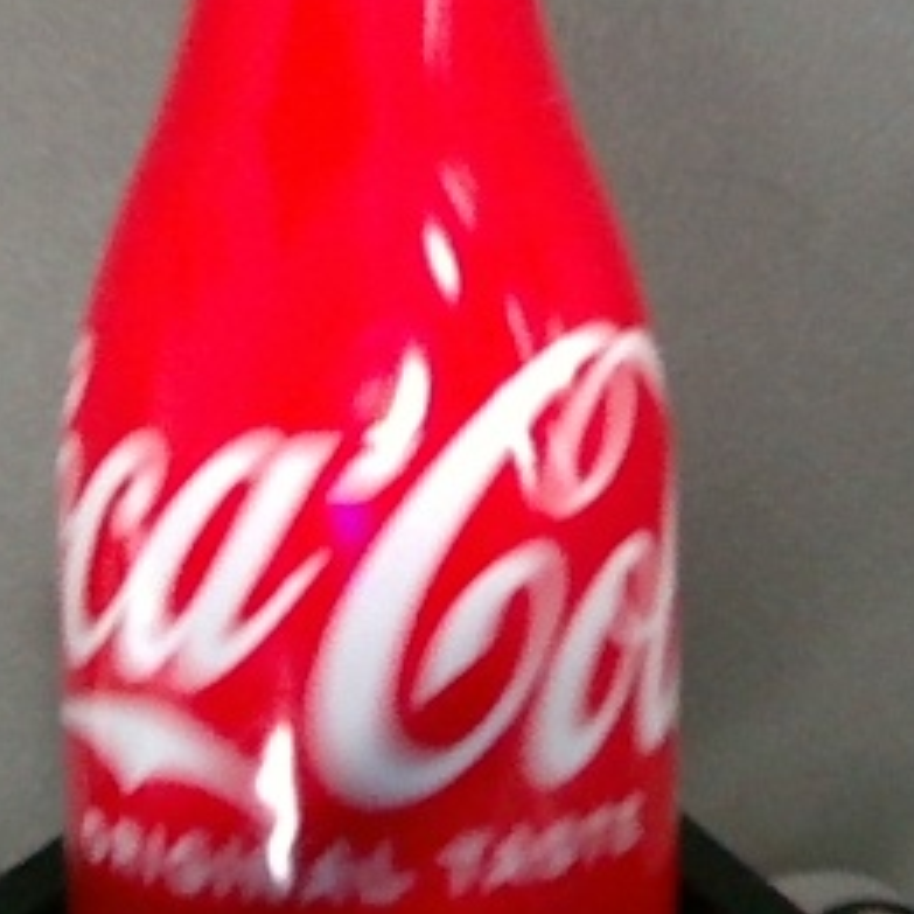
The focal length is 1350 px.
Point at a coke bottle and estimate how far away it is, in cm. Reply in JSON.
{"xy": [369, 485], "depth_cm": 8.9}
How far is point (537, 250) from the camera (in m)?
0.10
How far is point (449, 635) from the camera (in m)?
0.09
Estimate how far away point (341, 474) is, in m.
0.09
